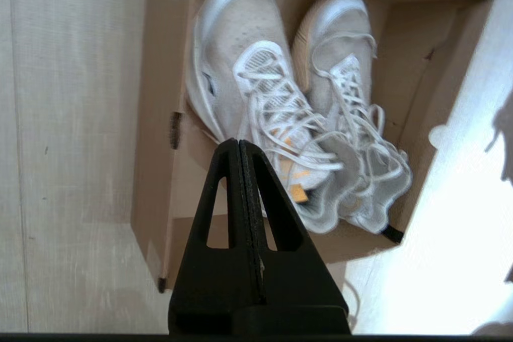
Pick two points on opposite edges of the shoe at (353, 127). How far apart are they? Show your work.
True size ≈ 28.1 cm
Edge pixels: (319, 0), (382, 230)
Size in pixels = √((382 - 319)² + (230 - 0)²) = 238 px
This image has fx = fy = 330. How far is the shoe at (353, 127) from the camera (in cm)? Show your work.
Depth = focal length · true size / size in pixels = 330 · 28.1 / 238 = 39.0 cm
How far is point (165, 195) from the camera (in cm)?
27.7
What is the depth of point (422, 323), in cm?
85.9
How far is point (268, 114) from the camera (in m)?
0.337
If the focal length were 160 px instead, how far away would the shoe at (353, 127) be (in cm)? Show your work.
Depth = focal length · true size / size in pixels = 160 · 28.1 / 238 = 18.9 cm
